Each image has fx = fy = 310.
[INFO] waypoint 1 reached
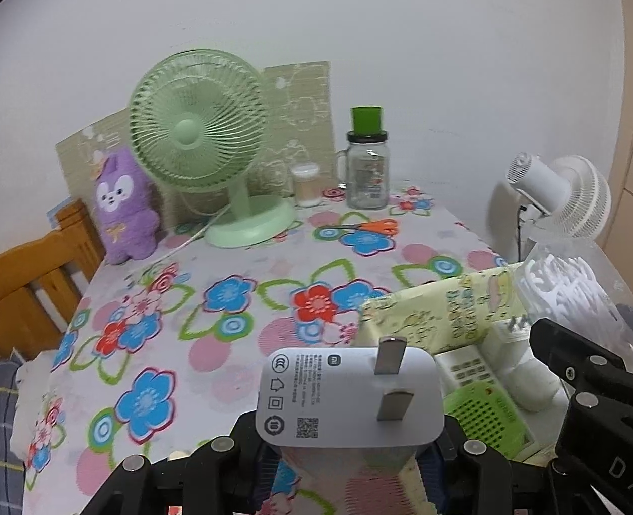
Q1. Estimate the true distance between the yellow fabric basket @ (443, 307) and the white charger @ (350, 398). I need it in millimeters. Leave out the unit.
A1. 185

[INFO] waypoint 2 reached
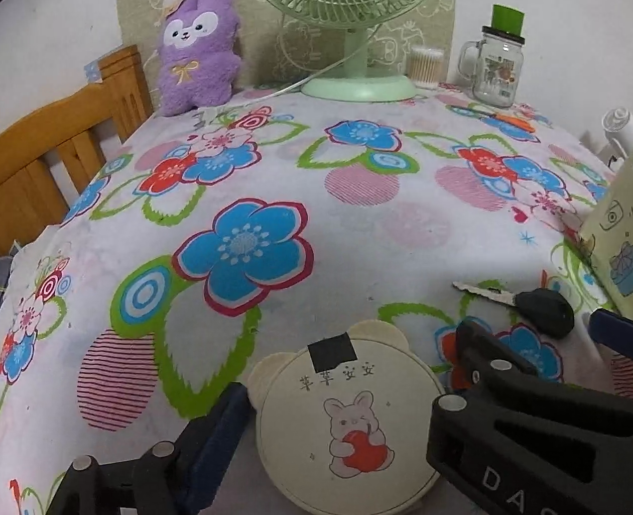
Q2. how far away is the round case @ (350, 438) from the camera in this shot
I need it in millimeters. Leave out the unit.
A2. 94

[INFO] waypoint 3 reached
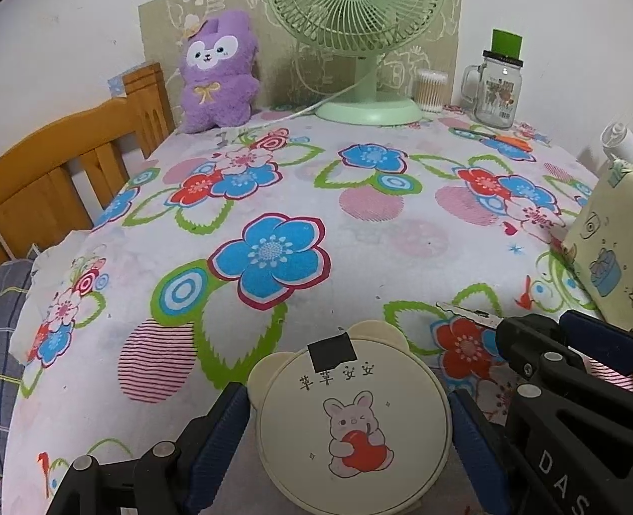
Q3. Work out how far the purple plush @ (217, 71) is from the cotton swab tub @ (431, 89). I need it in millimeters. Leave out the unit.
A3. 360

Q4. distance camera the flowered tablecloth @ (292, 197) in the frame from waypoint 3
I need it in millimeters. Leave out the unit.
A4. 274

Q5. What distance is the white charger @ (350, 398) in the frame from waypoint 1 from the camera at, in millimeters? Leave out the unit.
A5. 70

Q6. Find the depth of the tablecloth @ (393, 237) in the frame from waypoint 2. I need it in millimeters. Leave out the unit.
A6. 180

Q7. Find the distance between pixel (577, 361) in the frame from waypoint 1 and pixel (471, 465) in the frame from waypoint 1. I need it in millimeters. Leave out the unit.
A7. 62

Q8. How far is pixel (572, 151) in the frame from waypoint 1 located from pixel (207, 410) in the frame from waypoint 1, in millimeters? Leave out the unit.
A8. 1158

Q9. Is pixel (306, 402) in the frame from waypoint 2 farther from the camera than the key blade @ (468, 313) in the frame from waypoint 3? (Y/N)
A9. N

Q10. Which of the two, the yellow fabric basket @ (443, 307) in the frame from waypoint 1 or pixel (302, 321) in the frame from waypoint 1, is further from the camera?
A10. pixel (302, 321) in the frame from waypoint 1

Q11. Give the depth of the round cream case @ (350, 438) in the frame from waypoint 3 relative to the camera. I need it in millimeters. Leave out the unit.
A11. 95

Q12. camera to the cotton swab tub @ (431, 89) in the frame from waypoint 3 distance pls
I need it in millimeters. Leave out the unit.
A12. 468

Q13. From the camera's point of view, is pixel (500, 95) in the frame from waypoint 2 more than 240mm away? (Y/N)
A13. Y

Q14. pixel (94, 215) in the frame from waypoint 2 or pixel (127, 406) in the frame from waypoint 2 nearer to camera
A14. pixel (127, 406) in the frame from waypoint 2

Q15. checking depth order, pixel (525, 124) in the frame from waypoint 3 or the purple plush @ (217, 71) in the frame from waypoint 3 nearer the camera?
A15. purple plush @ (217, 71) in the frame from waypoint 3

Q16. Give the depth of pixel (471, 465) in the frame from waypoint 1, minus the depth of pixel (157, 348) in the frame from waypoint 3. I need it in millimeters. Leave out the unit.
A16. -109

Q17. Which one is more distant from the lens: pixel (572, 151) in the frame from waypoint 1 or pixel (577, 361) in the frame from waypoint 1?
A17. pixel (572, 151) in the frame from waypoint 1

